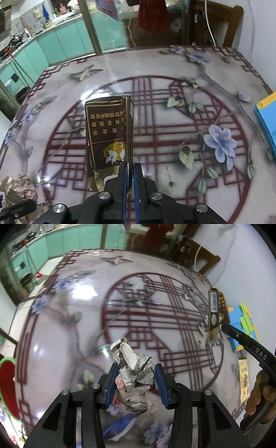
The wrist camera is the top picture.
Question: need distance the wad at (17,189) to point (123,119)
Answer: 0.182 meters

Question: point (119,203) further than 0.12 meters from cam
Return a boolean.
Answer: False

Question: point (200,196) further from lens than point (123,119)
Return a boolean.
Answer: True

